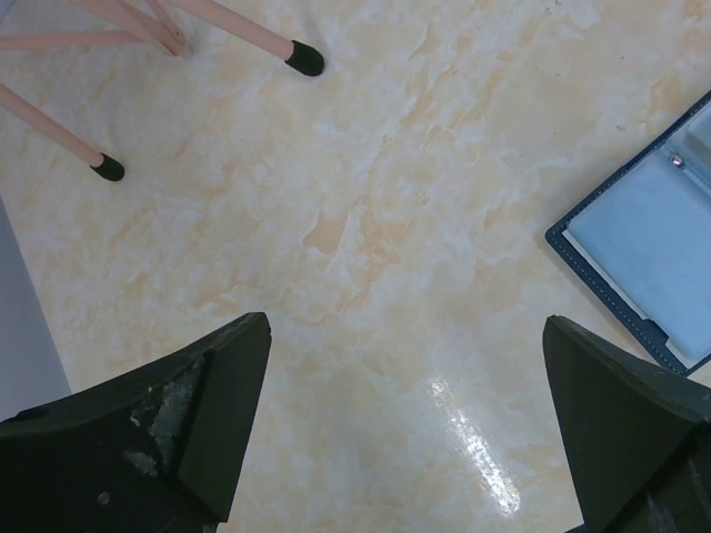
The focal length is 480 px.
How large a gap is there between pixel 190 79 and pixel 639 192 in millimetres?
370

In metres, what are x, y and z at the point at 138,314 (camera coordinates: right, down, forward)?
(-0.194, 0.043, 0.451)

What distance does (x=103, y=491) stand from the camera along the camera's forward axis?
0.07 metres

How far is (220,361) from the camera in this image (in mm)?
116

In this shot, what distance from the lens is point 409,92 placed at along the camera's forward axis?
1.065ft

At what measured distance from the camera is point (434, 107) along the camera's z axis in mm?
315

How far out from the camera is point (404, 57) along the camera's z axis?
32.8 centimetres

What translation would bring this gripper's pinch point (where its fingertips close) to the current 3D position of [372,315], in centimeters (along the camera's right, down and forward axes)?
(-0.2, 1.5, 18.5)

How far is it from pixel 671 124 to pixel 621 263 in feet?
0.27

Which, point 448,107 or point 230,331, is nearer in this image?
point 230,331

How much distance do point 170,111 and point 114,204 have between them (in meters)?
0.11

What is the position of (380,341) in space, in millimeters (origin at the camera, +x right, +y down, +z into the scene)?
(18, 51, 329)

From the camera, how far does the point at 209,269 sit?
410 mm

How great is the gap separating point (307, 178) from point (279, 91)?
76 millimetres

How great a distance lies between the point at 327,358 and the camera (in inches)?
13.78

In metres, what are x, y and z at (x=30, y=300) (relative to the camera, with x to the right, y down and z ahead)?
(-0.357, 0.037, 0.563)

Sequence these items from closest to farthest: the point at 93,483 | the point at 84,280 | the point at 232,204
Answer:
the point at 93,483, the point at 232,204, the point at 84,280

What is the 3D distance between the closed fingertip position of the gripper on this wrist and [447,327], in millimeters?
165

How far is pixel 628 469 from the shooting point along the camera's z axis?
0.09m

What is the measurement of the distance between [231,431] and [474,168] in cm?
23.2

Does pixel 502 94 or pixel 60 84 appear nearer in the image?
pixel 502 94

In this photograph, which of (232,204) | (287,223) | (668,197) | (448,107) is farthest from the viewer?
(232,204)

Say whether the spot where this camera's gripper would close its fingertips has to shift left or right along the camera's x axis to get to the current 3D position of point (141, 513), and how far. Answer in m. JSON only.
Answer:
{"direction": "left", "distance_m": 0.050}

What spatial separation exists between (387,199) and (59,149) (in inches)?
15.04

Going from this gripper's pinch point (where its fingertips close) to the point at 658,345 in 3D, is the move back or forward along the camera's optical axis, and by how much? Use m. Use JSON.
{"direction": "forward", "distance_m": 0.083}

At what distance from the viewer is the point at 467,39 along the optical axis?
30.6 cm

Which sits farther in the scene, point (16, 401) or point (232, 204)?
point (16, 401)
